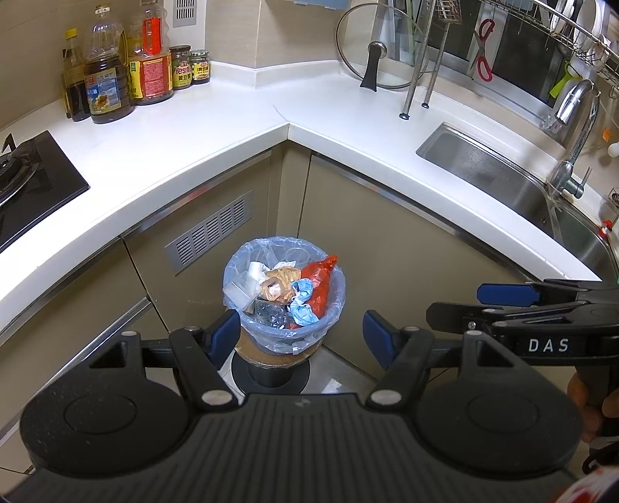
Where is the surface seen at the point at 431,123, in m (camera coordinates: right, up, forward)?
(0.369, 0.345, 0.710)

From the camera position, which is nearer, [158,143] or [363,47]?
[158,143]

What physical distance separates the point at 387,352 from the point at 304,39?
2.977 ft

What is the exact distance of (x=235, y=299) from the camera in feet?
1.682

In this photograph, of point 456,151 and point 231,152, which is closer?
point 231,152

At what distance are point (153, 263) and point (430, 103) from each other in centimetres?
95.4

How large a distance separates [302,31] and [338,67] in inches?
11.19

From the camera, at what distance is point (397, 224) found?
54.6 cm

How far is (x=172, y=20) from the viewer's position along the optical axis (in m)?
0.554

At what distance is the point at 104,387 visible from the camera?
0.054 meters

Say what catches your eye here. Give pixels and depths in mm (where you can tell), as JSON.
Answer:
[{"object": "pale blue bag", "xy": [284, 333], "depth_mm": 494}, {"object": "steel sink", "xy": [499, 174], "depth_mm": 733}, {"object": "red bag", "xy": [319, 283], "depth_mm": 560}, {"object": "white L-shaped counter", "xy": [217, 128], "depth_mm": 496}, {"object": "gas hob", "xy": [27, 182]}]

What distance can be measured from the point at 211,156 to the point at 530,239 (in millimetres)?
566

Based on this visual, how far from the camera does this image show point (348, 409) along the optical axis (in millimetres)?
56

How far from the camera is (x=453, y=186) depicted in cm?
46.5

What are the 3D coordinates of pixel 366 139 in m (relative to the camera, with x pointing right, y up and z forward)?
(0.127, 0.209, 0.536)

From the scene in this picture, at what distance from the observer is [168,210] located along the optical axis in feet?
1.398

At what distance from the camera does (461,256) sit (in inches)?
19.24

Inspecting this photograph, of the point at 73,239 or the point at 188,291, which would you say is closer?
the point at 73,239
